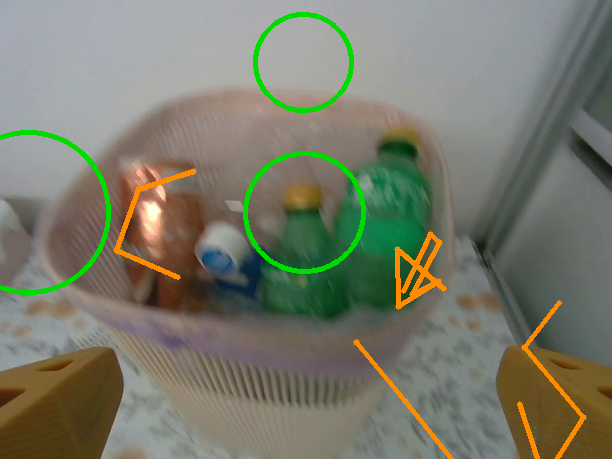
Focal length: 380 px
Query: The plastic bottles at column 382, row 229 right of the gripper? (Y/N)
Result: Y
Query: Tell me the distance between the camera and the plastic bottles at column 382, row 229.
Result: 240 millimeters
